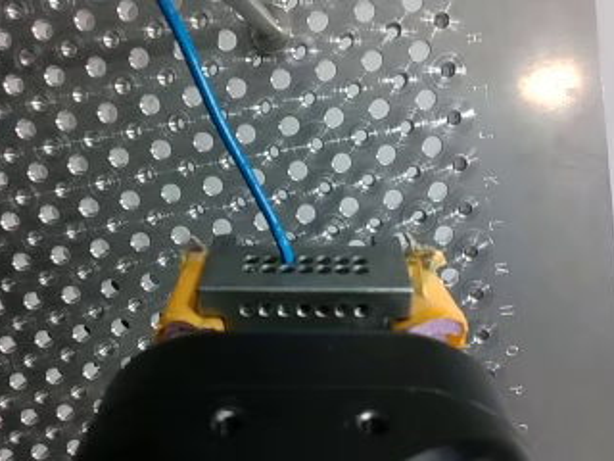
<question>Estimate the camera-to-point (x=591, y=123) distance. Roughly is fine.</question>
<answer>11 inches</answer>
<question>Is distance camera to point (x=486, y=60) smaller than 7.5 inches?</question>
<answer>No</answer>
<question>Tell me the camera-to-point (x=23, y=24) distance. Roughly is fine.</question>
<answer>11 inches</answer>
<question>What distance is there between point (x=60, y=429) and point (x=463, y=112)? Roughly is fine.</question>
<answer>10 inches</answer>
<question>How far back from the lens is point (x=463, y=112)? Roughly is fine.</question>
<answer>11 inches</answer>
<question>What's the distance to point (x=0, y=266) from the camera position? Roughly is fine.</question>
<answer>11 inches</answer>
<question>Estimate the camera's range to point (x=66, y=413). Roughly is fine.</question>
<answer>12 inches</answer>
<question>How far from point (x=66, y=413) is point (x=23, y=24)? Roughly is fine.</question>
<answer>8 inches</answer>
